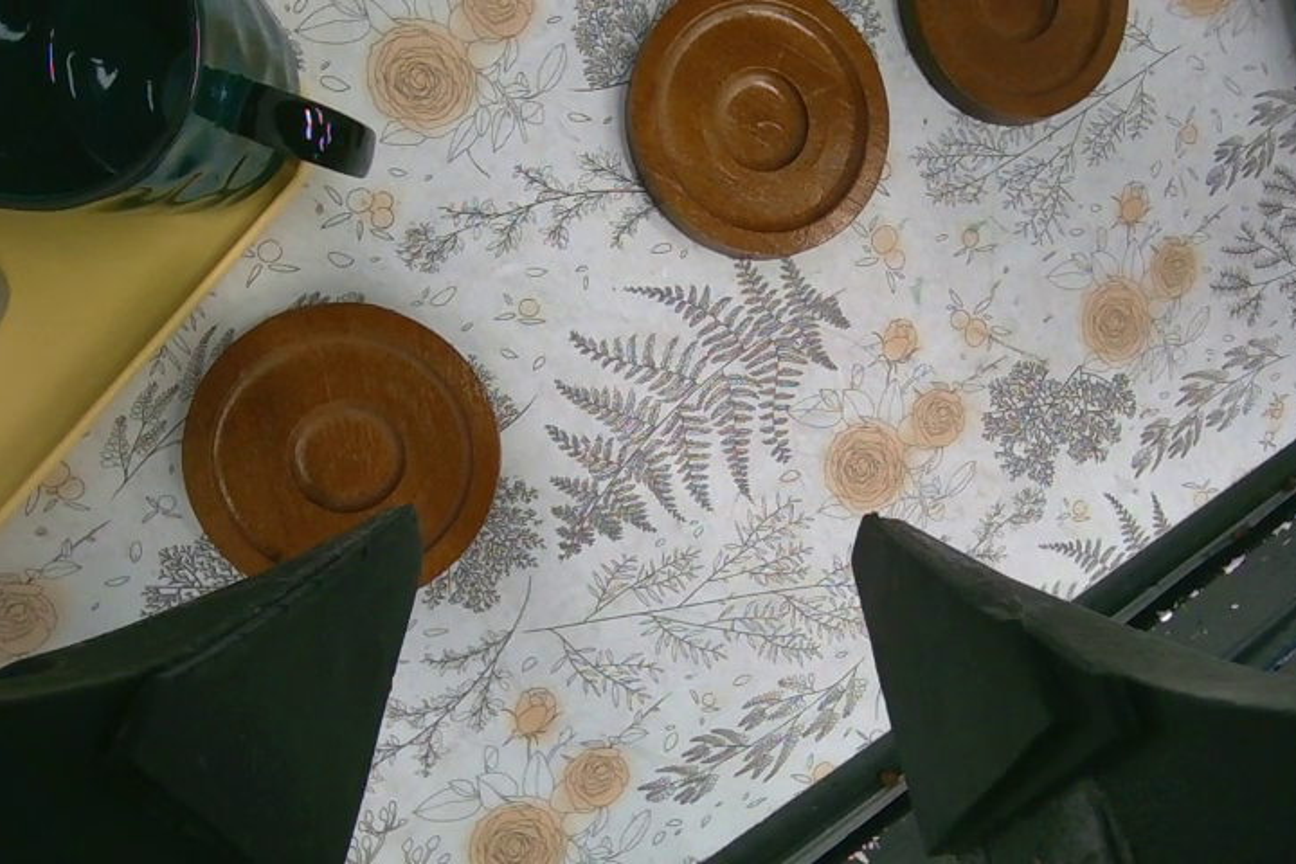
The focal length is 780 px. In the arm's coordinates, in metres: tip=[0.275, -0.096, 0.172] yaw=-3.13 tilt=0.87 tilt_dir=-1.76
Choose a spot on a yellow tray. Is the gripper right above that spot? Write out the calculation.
Yellow tray: pixel (114, 274)
Where the gripper would land: (548, 478)
Error right in the picture ≈ -0.150 m
Error up in the picture ≈ 0.073 m
Picture right, in the arm's axes = (cos(yaw), sin(yaw)) = (cos(-3.13), sin(-3.13)) = (-1.000, -0.012)
Picture up, in the arm's axes = (-sin(yaw), cos(yaw)) = (0.012, -1.000)
Move = error right · picture right + error up · picture up = -0.150 · (-1.000, -0.012) + 0.073 · (0.012, -1.000) = (0.151, -0.071) m
Target = tip + move = (0.275, -0.096) + (0.151, -0.071) = (0.426, -0.167) m
Length of the move = √(0.151² + (-0.071)²) = 0.167 m
Lined up (within 0.02 m)? 0.167 ≥ 0.02, so no
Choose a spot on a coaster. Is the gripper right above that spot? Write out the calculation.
Coaster: pixel (760, 112)
Where the gripper would land: (548, 478)
Error right in the picture ≈ 0.084 m
Error up in the picture ≈ 0.148 m
Picture right, in the arm's axes = (cos(yaw), sin(yaw)) = (cos(-3.13), sin(-3.13)) = (-1.000, -0.012)
Picture up, in the arm's axes = (-sin(yaw), cos(yaw)) = (0.012, -1.000)
Move = error right · picture right + error up · picture up = 0.084 · (-1.000, -0.012) + 0.148 · (0.012, -1.000) = (-0.082, -0.149) m
Target = tip + move = (0.275, -0.096) + (-0.082, -0.149) = (0.193, -0.245) m
Length of the move = √((-0.082)² + (-0.149)²) = 0.170 m
Lined up (within 0.02 m)? 0.170 ≥ 0.02, so no
